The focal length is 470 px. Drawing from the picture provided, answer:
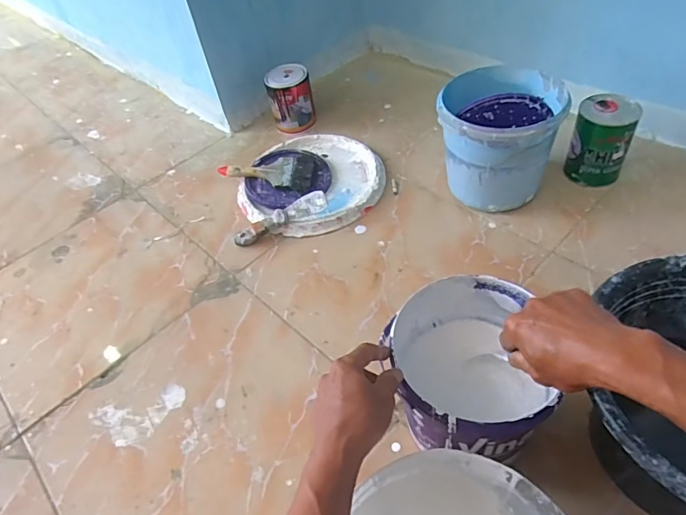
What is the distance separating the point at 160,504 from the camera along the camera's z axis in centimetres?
61.8

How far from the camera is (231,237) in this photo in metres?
0.930

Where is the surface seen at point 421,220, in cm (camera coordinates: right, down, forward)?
(15.1, -7.2, 90.2)

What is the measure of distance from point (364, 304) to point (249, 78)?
2.289 ft

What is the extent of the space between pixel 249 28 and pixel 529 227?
2.560 feet

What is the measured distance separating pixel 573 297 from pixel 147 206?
0.891 meters

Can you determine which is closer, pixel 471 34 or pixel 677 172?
pixel 677 172

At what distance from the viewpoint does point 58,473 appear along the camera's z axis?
0.661 metres

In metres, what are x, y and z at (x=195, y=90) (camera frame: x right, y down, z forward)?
(-0.382, -0.433, 1.216)

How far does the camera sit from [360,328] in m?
0.757

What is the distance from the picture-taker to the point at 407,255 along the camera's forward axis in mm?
846

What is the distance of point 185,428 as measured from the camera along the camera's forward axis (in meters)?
0.684

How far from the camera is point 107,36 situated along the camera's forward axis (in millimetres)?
1454

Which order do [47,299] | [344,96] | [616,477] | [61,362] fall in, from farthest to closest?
[344,96], [47,299], [61,362], [616,477]

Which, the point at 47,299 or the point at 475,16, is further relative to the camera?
the point at 475,16

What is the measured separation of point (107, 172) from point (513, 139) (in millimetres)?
930

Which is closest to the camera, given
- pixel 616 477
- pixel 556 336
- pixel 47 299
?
pixel 556 336

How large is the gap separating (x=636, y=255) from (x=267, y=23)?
0.944m

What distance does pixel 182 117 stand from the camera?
4.217ft

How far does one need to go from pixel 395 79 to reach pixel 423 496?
42.80 inches

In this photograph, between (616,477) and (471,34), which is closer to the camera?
(616,477)

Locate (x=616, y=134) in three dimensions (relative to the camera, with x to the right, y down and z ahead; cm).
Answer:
(47.4, -21.4, 81.4)

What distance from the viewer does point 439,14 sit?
115.6 cm
